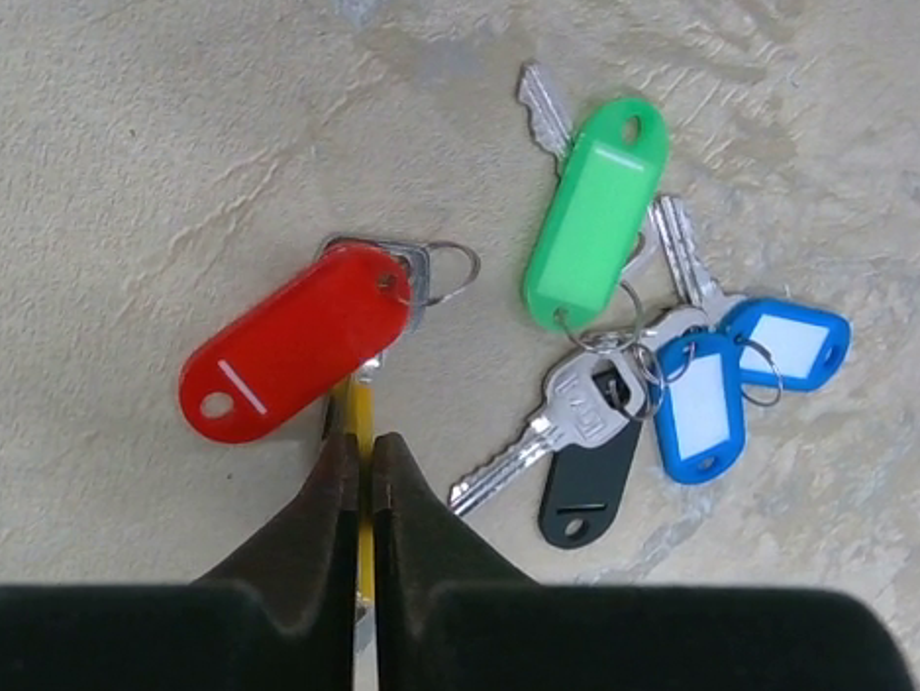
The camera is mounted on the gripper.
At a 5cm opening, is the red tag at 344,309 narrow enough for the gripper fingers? yes
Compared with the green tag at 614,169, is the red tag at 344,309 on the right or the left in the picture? left
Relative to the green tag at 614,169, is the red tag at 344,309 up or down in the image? down
